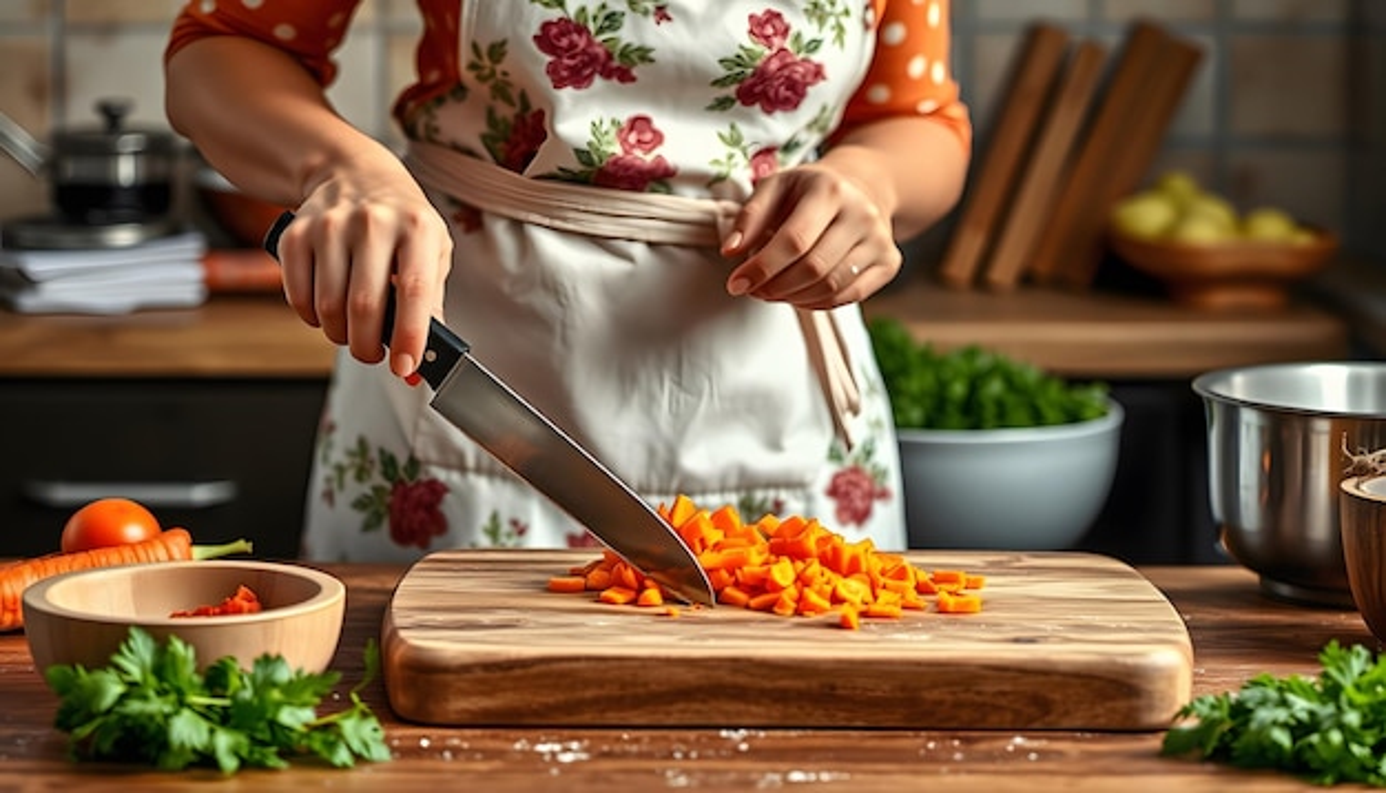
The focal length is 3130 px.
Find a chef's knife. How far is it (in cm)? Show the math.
Location: (545, 457)
Edge pixels: (275, 222), (714, 599)
Span in the image = sqrt((714 - 275)^2 + (599 - 222)^2) = 579 px
Physical span ≈ 32.8 cm
Distance from the camera = focal length * physical span / span in the image = 3130 * 32.8 / 579 = 177.3 cm
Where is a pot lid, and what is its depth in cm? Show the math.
Location: (111, 136)
Edge pixels: (54, 136), (171, 134)
Span in the image = sqrt((171 - 54)^2 + (136 - 134)^2) = 117 px
Physical span ≈ 11.9 cm
Distance from the camera = focal length * physical span / span in the image = 3130 * 11.9 / 117 = 318.4 cm
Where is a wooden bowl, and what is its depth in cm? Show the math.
Location: (176, 588)
Edge pixels: (25, 614), (342, 612)
Span in the image = sqrt((342 - 25)^2 + (614 - 612)^2) = 317 px
Physical span ≈ 16.6 cm
Distance from the camera = focal length * physical span / span in the image = 3130 * 16.6 / 317 = 163.9 cm
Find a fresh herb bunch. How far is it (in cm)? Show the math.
Location: (209, 712)
Edge pixels: (49, 685), (381, 729)
Span in the image = sqrt((381 - 49)^2 + (729 - 685)^2) = 335 px
Physical span ≈ 16.7 cm
Distance from the camera = focal length * physical span / span in the image = 3130 * 16.7 / 335 = 156.0 cm
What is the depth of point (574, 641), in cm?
167.8
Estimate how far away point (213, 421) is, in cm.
302.7
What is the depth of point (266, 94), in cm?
198.4
